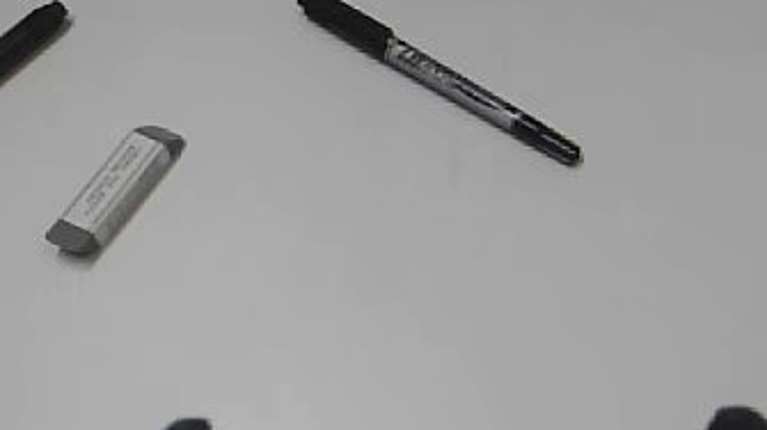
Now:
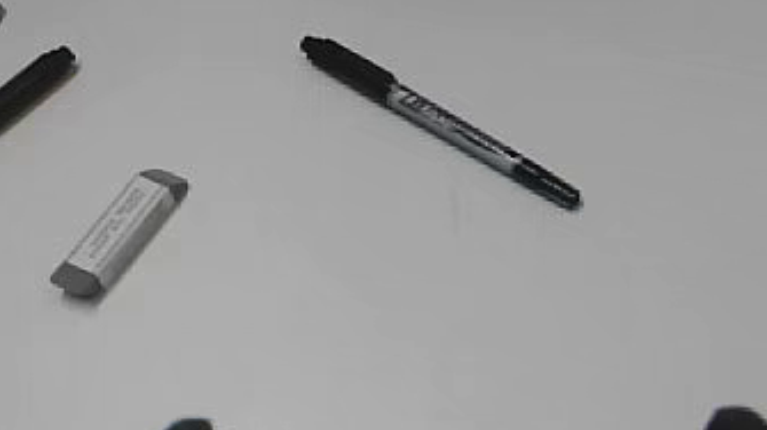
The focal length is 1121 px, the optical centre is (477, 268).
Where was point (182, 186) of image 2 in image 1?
[177, 142]
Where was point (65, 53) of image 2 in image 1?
[58, 8]
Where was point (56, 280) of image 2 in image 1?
[51, 237]
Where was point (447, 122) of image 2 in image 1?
[446, 77]
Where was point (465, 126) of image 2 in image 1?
[465, 82]
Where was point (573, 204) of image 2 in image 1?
[573, 161]
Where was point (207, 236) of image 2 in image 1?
[203, 194]
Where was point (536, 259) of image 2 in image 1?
[536, 216]
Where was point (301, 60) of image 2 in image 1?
[297, 15]
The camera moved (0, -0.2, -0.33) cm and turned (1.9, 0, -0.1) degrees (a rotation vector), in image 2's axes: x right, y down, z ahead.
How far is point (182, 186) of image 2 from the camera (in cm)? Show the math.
Same point in image 1: (177, 142)
Lens distortion: small
With the camera's turn undone = (177, 142) rotated by (-1.9, 0, 0.1) degrees = (178, 179)
Disparity in y = 179 - 186 = -7 px, too small to triangulate
Depth by eye ≈ 43.3 cm
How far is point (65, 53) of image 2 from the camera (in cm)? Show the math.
Same point in image 1: (58, 8)
Lens distortion: small
With the camera's turn undone = (58, 8) rotated by (-1.9, 0, 0.1) degrees = (61, 46)
Disparity in y = 46 - 53 = -7 px, too small to triangulate
Depth by eye ≈ 46.7 cm
